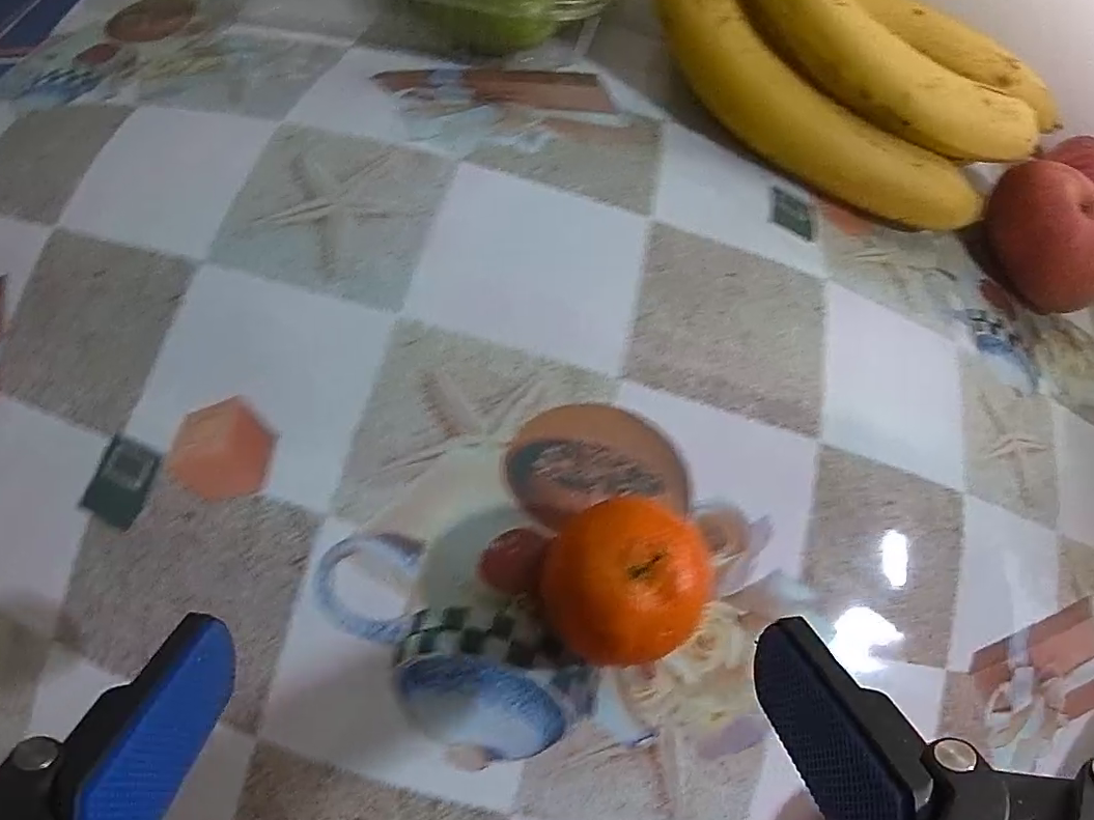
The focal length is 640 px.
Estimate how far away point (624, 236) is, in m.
0.197
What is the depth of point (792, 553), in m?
0.168
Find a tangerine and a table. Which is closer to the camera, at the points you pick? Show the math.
Tangerine: pixel (626, 578), depth ≈ 13.0 cm
Table: pixel (501, 243), depth ≈ 19.2 cm
Depths: 13.0 < 19.2
Closer: tangerine
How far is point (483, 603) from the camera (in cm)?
15.7
